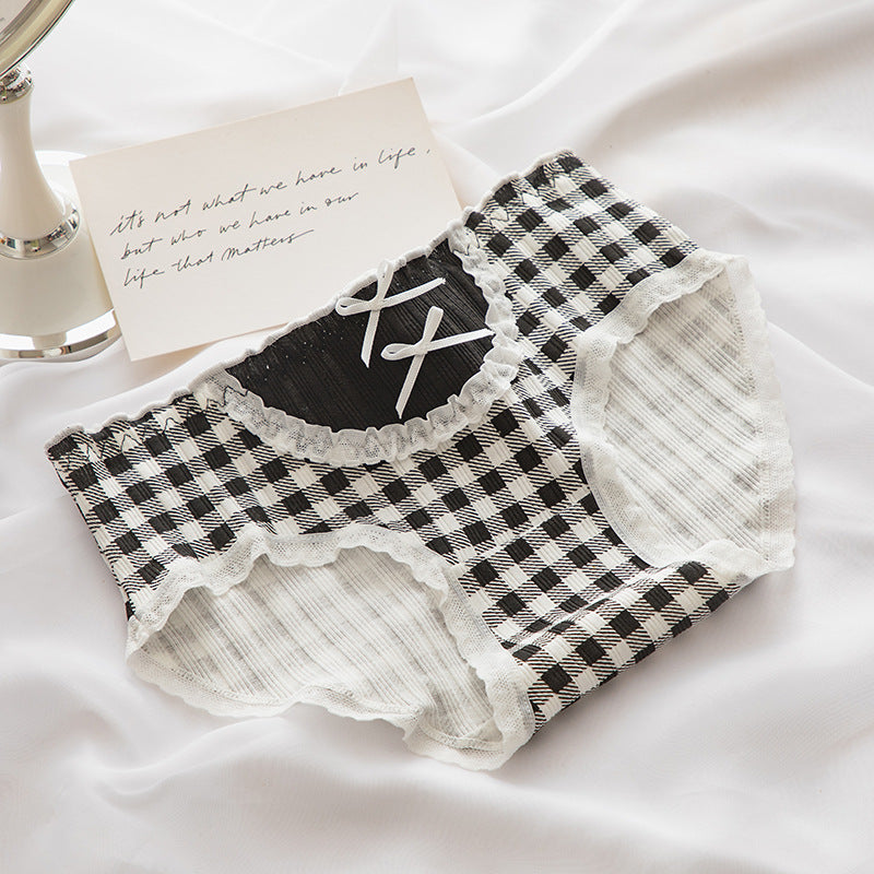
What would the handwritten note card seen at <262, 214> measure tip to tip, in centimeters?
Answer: 15.7 cm.
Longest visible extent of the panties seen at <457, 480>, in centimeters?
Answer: 26.8 cm.
